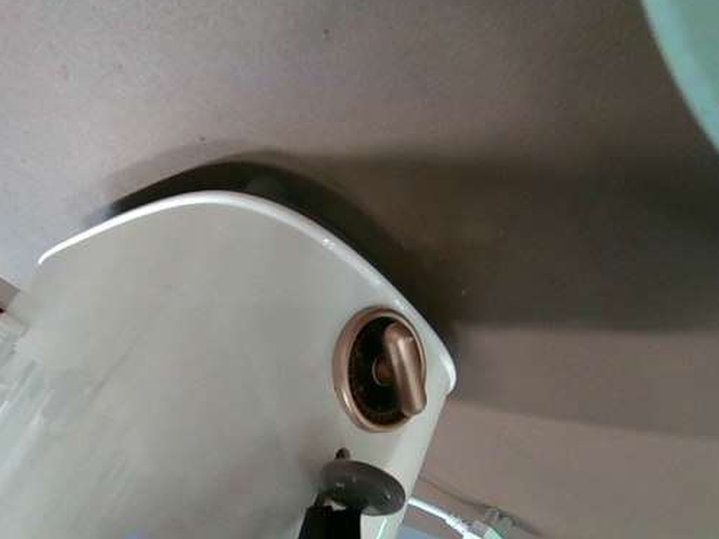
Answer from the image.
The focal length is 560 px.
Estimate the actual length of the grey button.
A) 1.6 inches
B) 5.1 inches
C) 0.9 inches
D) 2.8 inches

C)

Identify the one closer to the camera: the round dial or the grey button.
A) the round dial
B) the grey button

B)

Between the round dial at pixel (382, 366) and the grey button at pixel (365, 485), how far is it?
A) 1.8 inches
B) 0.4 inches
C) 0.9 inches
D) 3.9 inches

A)

